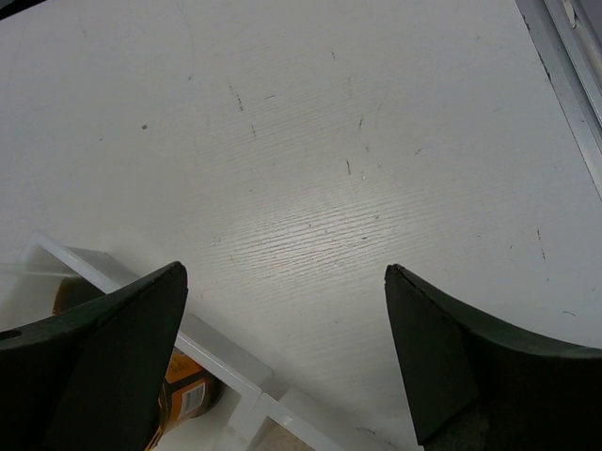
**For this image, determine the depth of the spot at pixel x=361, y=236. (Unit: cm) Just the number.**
33.1

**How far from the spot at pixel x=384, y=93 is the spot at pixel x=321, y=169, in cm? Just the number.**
9.4

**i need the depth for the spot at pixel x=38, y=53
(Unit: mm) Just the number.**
450

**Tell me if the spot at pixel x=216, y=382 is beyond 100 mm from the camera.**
yes

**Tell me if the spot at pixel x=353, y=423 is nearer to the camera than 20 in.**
yes

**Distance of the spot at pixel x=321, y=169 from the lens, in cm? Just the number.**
34.9

